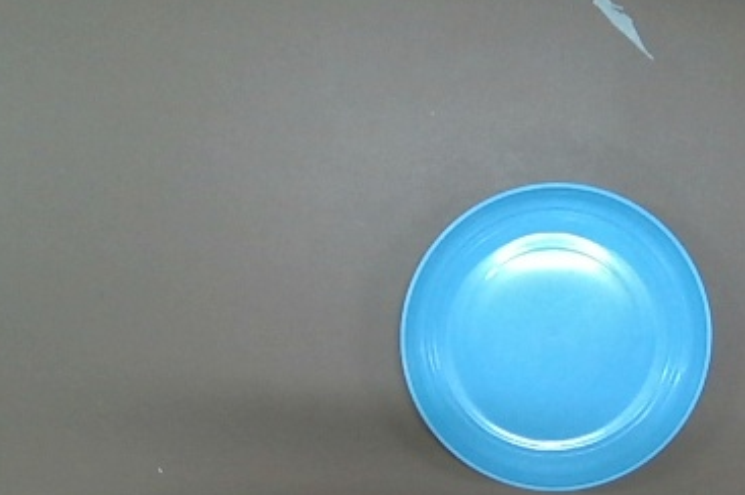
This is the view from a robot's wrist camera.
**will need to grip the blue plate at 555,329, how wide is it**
approximately 7.8 inches

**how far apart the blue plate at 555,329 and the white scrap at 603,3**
approximately 8.4 inches

